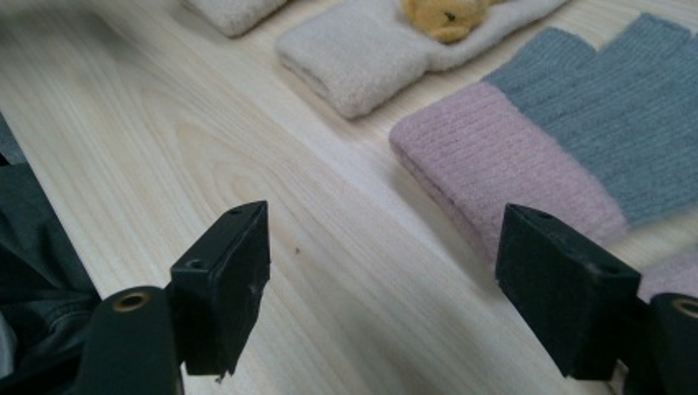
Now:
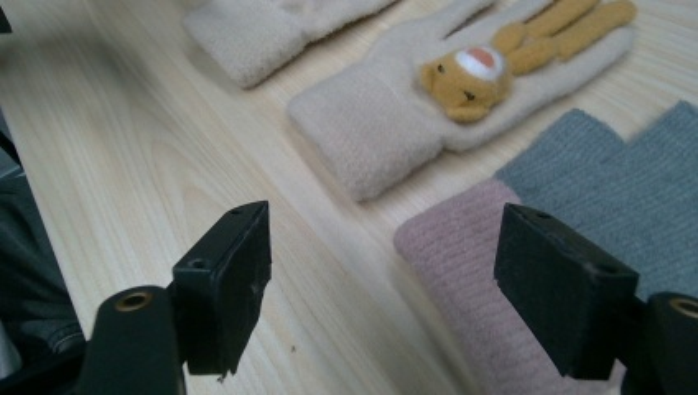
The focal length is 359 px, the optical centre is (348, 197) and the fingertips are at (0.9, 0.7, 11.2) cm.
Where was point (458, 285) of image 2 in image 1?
[455, 166]
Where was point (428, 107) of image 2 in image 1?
[412, 32]
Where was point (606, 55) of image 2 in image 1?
out of view
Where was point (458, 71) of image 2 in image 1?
out of view
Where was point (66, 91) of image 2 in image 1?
[50, 55]
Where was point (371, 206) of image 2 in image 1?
[363, 124]
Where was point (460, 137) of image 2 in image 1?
[444, 53]
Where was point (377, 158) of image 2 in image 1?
[368, 74]
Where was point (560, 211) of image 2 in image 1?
[543, 106]
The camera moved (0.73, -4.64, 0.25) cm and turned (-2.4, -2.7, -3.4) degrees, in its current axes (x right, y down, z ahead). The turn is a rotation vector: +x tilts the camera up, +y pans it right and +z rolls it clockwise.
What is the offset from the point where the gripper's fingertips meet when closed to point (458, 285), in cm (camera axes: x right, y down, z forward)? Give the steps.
Match in image 1: (455, 166)
Lens distortion: small
Without the rotation = (455, 166) rotated by (2.4, 2.7, 3.4) degrees = (476, 157)
Shift in y = 157 - 285 = -128 px
Pixels from centre = 157 - 197 = -40 px
Depth = (focal length · move down - pixels from centre · move ahead) / shift = (359 · (-4.64) - (-40) · 0.25) / (-128) = (-1665.76 - (-10)) / (-128) = -1655.76 / (-128) = 12.9 cm
Right of the camera = (x - centre x) · depth / focal length = (458 - 348) · 12.9 / 359 = 4.0 cm
Down from the camera = (y - centre y) · depth / focal length = (285 - 197) · 12.9 / 359 = 3.2 cm
From the fingertips = (right, down, depth) - fingertips = (4.0, 3.2, 12.9) - (0.9, 0.7, 11.2) = (3.1, 2.5, 1.7) cm
Is that point where the fingertips would close? no
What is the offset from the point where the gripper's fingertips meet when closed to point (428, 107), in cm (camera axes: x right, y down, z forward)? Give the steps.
Match in image 1: (412, 32)
Lens distortion: small
Without the rotation = (412, 32) rotated by (2.4, 2.7, 3.4) degrees = (442, 16)
Shift in y = 16 - 107 = -91 px
Pixels from centre = 16 - 197 = -181 px
Depth = (focal length · move down - pixels from centre · move ahead) / shift = (359 · (-4.64) - (-181) · 0.25) / (-91) = (-1665.76 - (-45.25)) / (-91) = -1620.51 / (-91) = 17.8 cm
Right of the camera = (x - centre x) · depth / focal length = (428 - 348) · 17.8 / 359 = 4.0 cm
Down from the camera = (y - centre y) · depth / focal length = (107 - 197) · 17.8 / 359 = -4.5 cm
From the fingertips = (right, down, depth) - fingertips = (4.0, -4.5, 17.8) - (0.9, 0.7, 11.2) = (3.1, -5.2, 6.6) cm
Is that point where the fingertips would close? no
